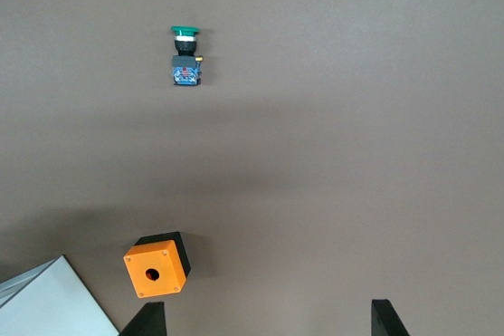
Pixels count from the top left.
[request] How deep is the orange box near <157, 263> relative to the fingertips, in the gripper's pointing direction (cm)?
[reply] 36.7 centimetres
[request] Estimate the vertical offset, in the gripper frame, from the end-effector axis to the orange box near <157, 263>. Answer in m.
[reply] 0.115 metres down
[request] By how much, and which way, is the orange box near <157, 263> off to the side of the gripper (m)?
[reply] 0.193 metres to the left
